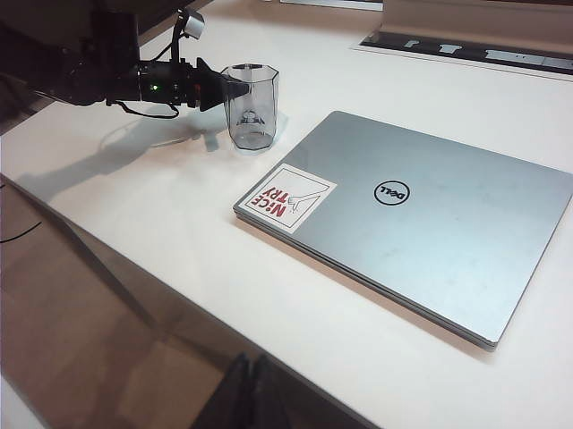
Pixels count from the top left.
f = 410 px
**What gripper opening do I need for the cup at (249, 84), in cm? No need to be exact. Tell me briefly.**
The cup at (249, 84) is roughly 7 cm across.

